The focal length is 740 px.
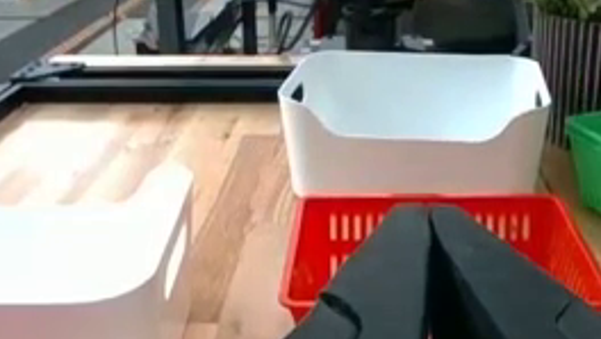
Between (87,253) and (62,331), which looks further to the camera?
(87,253)

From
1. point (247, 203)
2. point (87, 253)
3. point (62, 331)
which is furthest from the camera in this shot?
point (247, 203)

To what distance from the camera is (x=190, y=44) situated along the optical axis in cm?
199.2

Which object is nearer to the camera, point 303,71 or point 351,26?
point 303,71

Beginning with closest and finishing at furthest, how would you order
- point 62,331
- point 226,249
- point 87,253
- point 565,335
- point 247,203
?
point 565,335 < point 62,331 < point 87,253 < point 226,249 < point 247,203

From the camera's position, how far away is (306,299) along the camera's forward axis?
41.4cm

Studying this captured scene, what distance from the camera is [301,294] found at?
40.3cm

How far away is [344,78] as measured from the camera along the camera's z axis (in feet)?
2.143

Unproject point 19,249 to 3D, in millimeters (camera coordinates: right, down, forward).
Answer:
(-156, 43, 432)

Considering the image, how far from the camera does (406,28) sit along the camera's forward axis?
766mm

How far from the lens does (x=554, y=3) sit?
59.5 centimetres

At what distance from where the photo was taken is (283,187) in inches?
23.34

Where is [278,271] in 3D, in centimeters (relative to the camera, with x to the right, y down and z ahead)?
(-1.2, 6.4, 48.0)

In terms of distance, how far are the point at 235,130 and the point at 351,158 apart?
8.05 inches

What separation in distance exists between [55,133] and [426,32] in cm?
38.0

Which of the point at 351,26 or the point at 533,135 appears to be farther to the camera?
the point at 351,26

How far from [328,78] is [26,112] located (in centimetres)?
33.1

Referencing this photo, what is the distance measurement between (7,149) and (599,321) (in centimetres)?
69.3

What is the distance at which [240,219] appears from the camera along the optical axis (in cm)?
54.8

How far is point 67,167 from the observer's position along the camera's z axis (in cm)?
65.1

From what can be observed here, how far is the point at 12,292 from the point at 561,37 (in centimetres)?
45.1

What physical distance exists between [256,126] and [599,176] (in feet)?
1.095

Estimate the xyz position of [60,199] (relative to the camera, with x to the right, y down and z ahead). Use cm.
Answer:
(-18.4, 2.2, 59.4)
